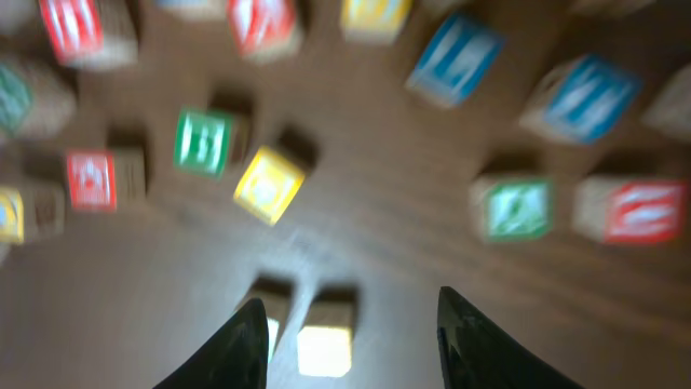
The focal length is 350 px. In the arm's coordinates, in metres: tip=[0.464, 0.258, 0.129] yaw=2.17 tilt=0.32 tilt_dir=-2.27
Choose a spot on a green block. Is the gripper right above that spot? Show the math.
Green block: pixel (519, 201)
Spot straight below the gripper: (360, 222)
Error right in the picture: about 0.084 m
Error up in the picture: about 0.020 m
Picture right, in the arm's axes = (cos(yaw), sin(yaw)) = (cos(2.17), sin(2.17)) = (-0.564, 0.826)
Picture up, in the arm's axes = (-sin(yaw), cos(yaw)) = (-0.826, -0.564)
Move = error right * picture right + error up * picture up = 0.084 * (-0.564, 0.826) + 0.020 * (-0.826, -0.564) = (-0.064, 0.058) m
Goal = tip + move = (0.464, 0.258) + (-0.064, 0.058) = (0.400, 0.316) m
Distance to move = sqrt((-0.064)^2 + 0.058^2) = 0.086 m
Lined up (within 0.02 m)? 0.086 >= 0.02, so no
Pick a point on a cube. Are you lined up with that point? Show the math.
Cube: pixel (464, 48)
Spot straight below the gripper: (360, 222)
Error right in the picture: about 0.052 m
Error up in the picture: about 0.097 m
Picture right, in the arm's axes = (cos(yaw), sin(yaw)) = (cos(2.17), sin(2.17)) = (-0.564, 0.826)
Picture up, in the arm's axes = (-sin(yaw), cos(yaw)) = (-0.826, -0.564)
Move = error right * picture right + error up * picture up = 0.052 * (-0.564, 0.826) + 0.097 * (-0.826, -0.564) = (-0.109, -0.012) m
Goal = tip + move = (0.464, 0.258) + (-0.109, -0.012) = (0.355, 0.246) m
Distance to move = sqrt((-0.109)^2 + (-0.012)^2) = 0.110 m
Lined up (within 0.02 m)? 0.110 >= 0.02, so no
